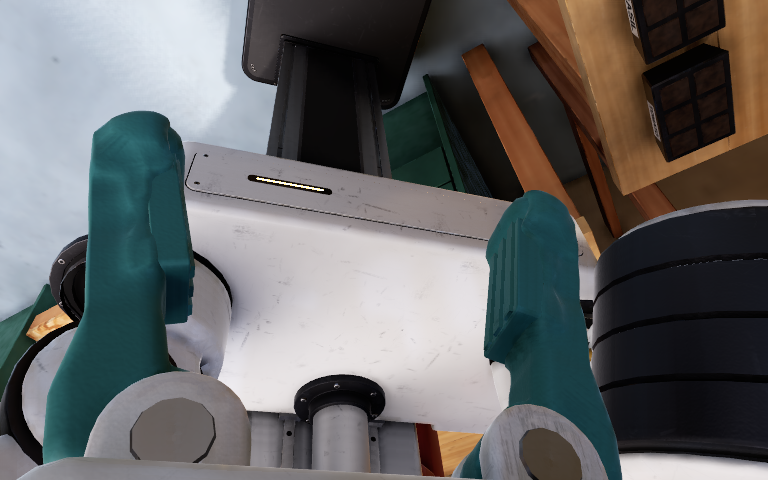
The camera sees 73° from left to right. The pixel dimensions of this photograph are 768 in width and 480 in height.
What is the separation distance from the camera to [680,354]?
0.461 ft

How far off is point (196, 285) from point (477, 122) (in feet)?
4.828

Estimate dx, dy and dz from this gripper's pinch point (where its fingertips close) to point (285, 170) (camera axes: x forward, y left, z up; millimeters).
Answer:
(275, 67, 42)

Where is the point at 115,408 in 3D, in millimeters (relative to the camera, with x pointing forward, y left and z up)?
(61, 32, -20)

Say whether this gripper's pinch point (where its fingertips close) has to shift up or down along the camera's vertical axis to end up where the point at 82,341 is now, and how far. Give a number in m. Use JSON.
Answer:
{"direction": "down", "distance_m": 0.025}

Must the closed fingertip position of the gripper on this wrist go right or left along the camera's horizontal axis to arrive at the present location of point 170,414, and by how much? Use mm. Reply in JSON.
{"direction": "left", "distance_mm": 18}

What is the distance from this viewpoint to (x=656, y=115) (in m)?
0.659

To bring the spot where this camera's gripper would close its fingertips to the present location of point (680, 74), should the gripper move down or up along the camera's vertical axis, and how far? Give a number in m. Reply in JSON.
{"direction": "up", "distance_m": 0.186}

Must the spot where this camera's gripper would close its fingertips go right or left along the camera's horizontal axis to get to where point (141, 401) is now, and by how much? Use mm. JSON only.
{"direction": "left", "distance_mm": 21}

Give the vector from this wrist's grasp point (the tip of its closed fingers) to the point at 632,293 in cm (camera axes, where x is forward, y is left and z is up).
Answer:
(3.9, -8.5, -2.8)

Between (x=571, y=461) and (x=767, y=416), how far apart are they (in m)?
0.082

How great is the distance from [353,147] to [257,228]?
61.0 cm

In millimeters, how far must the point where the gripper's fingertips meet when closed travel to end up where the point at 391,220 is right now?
266

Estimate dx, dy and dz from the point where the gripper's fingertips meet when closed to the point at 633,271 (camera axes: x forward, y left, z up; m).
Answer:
(0.042, -0.086, -0.021)

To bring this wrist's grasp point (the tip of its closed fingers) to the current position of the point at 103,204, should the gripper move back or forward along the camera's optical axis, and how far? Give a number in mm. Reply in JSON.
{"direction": "back", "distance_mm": 34}

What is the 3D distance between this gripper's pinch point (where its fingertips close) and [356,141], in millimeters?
862

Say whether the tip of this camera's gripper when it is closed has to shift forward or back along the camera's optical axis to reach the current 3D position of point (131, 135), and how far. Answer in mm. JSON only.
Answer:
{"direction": "back", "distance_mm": 27}

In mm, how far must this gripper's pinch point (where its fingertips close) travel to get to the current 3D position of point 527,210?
41

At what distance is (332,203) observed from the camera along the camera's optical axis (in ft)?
1.258

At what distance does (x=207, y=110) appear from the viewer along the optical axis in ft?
5.233
